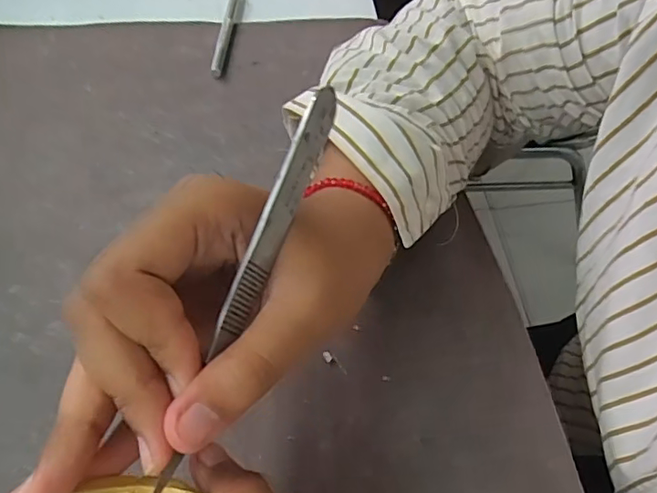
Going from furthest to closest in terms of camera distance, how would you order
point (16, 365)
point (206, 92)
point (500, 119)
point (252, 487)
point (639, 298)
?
1. point (206, 92)
2. point (500, 119)
3. point (16, 365)
4. point (639, 298)
5. point (252, 487)

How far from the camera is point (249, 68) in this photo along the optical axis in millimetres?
398

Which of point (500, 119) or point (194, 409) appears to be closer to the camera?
point (194, 409)

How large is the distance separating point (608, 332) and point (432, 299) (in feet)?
0.275

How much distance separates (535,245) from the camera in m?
1.267

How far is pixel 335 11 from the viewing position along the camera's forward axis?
539mm

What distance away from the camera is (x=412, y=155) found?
0.237m

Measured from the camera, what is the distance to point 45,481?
0.138 meters

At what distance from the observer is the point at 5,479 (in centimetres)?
23.6

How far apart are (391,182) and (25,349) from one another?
0.642 feet

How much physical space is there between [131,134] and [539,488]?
318 mm

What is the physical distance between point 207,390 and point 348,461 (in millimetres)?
109

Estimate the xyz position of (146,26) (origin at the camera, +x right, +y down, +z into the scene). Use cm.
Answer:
(-14.0, -17.1, 43.5)

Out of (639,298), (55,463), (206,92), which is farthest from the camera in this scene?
(206,92)

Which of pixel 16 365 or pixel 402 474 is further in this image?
pixel 16 365

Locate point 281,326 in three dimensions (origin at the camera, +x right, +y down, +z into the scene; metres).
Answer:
(-0.014, 0.024, 0.160)

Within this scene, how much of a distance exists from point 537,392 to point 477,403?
3.1cm

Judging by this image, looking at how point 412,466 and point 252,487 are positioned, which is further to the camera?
point 412,466

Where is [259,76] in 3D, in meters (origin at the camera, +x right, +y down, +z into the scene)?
(-0.049, -0.123, 0.397)

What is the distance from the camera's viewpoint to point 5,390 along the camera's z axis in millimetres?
263

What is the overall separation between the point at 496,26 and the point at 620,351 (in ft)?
0.603

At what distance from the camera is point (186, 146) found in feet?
1.157

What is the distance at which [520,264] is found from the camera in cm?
127.0
